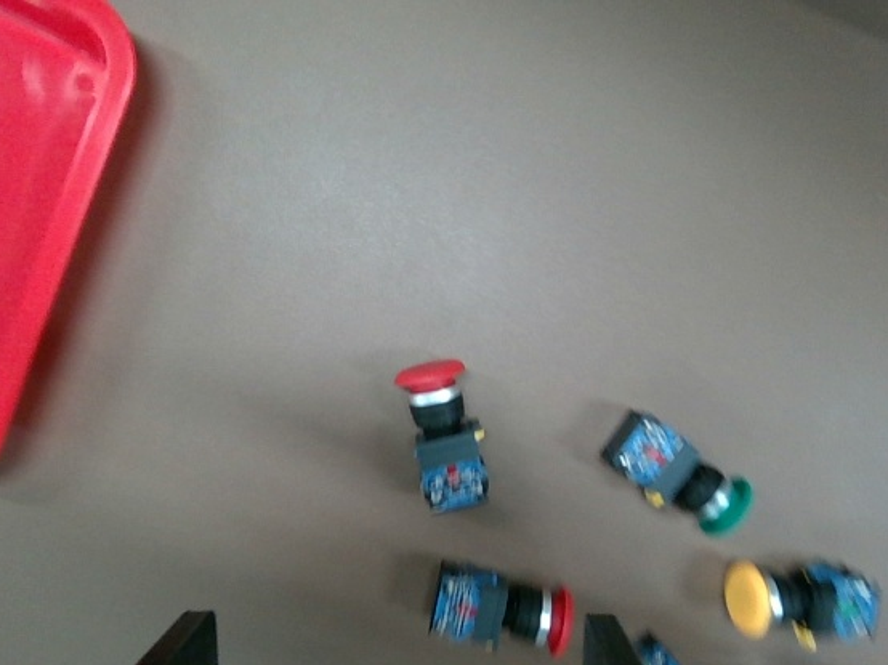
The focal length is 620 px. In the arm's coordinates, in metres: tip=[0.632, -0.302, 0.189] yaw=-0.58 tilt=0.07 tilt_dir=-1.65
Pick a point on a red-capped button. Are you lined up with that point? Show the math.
Red-capped button: pixel (427, 377)
Going straight down, the gripper lands at: (412, 449)
Gap right in the picture ≈ 0.010 m
Gap up in the picture ≈ 0.045 m
Picture right, in the arm's axes = (cos(yaw), sin(yaw)) = (cos(-0.58), sin(-0.58)) = (0.836, -0.548)
Picture up, in the arm's axes = (-sin(yaw), cos(yaw)) = (0.548, 0.836)
Move = gap right × picture right + gap up × picture up = 0.010 × (0.836, -0.548) + 0.045 × (0.548, 0.836) = (0.033, 0.032) m
Target = tip + move = (0.632, -0.302) + (0.033, 0.032) = (0.665, -0.270) m
Distance to move = √(0.033² + 0.032²) = 0.046 m
Lined up (within 0.02 m)? 0.046 ≥ 0.02, so no
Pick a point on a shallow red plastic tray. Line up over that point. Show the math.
Shallow red plastic tray: pixel (28, 79)
Going straight down, the gripper lands at: (412, 449)
Gap right in the picture ≈ -0.197 m
Gap up in the picture ≈ 0.203 m
Picture right, in the arm's axes = (cos(yaw), sin(yaw)) = (cos(-0.58), sin(-0.58)) = (0.836, -0.548)
Picture up, in the arm's axes = (-sin(yaw), cos(yaw)) = (0.548, 0.836)
Move = gap right × picture right + gap up × picture up = -0.197 × (0.836, -0.548) + 0.203 × (0.548, 0.836) = (-0.053, 0.278) m
Target = tip + move = (0.632, -0.302) + (-0.053, 0.278) = (0.579, -0.024) m
Distance to move = √((-0.053)² + 0.278²) = 0.283 m
Already lined up (within 0.02 m)? 0.283 ≥ 0.02, so no
